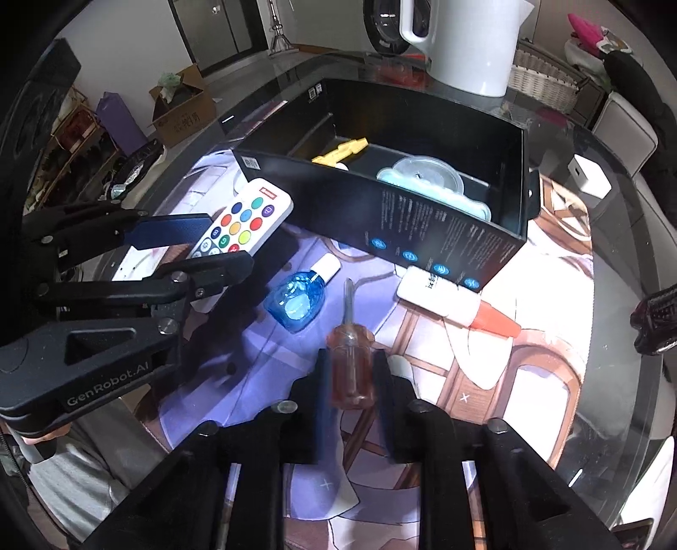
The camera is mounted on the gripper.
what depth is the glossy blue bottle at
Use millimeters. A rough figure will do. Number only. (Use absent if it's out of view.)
155
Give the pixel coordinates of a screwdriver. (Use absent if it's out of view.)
[350, 360]
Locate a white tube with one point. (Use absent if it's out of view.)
[440, 291]
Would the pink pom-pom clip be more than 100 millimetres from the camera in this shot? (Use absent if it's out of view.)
absent
